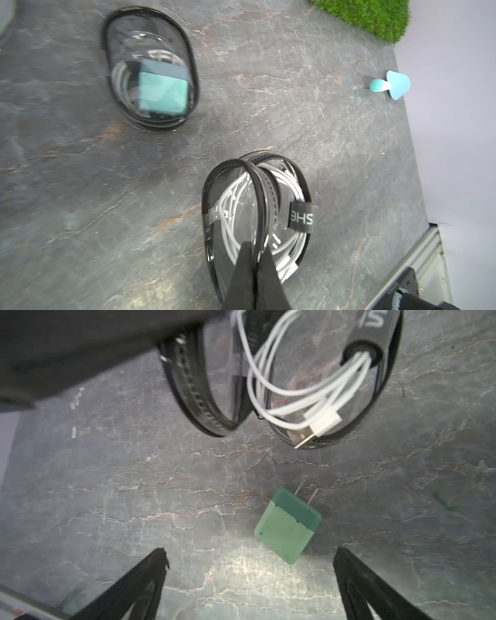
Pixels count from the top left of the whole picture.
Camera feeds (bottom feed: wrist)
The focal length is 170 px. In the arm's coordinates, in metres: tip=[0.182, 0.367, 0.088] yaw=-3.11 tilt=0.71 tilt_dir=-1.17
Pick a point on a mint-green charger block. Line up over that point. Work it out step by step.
Mint-green charger block: at (286, 527)
Where the gripper would land: (269, 537)
Gap right in the image: about 0.015 m
Gap up in the image: about 0.009 m
Image right, in the arm's axes = (cos(yaw), sin(yaw)) = (cos(-3.11), sin(-3.11)) = (-1.000, -0.032)
Image up, in the arm's axes = (-sin(yaw), cos(yaw)) = (0.032, -1.000)
Move = gap right * image right + gap up * image up = 0.015 * (-1.000, -0.032) + 0.009 * (0.032, -1.000) = (-0.015, -0.009) m
New position = tip + move = (0.182, 0.367) + (-0.015, -0.009) = (0.167, 0.358) m
Distance to move = sqrt((-0.015)^2 + (-0.009)^2) = 0.017 m
Already lined up (within 0.02 m)? 0.017 < 0.02, so yes
